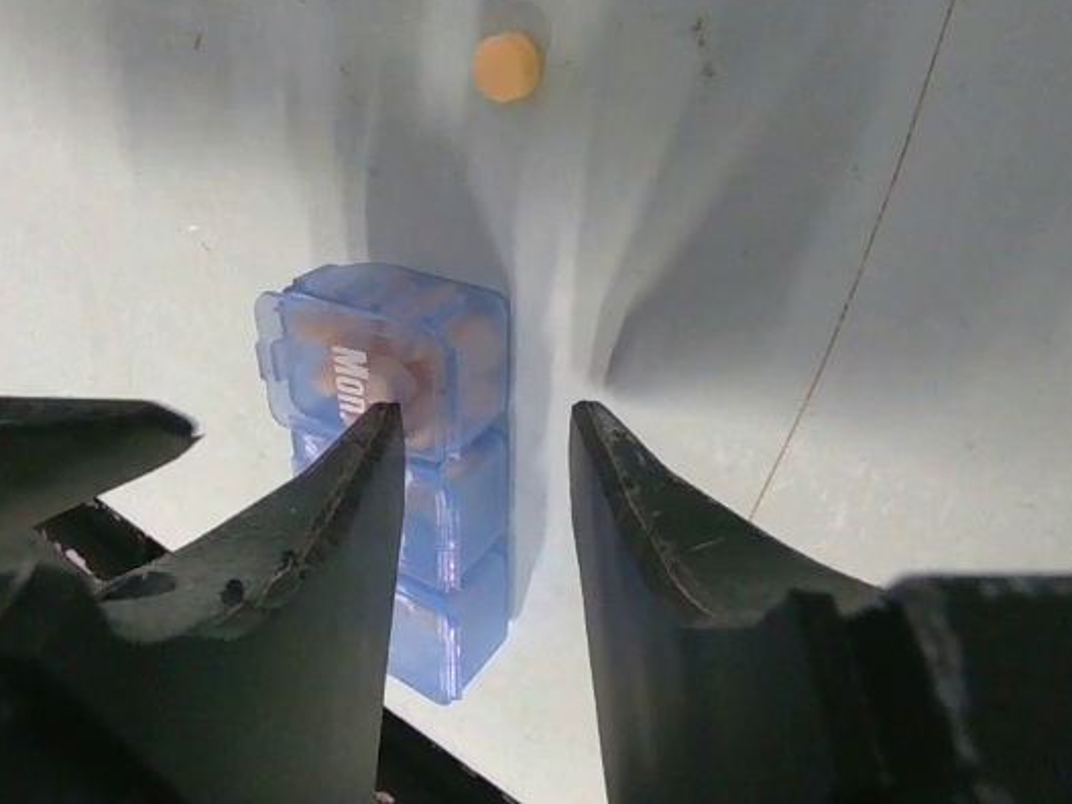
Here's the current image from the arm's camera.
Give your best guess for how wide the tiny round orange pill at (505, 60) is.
1.1 cm
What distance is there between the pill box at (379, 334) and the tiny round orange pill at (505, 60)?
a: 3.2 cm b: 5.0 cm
b
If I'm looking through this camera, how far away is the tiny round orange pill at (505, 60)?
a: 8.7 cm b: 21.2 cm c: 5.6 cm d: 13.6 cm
d
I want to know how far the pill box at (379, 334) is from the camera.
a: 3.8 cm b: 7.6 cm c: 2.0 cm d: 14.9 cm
d
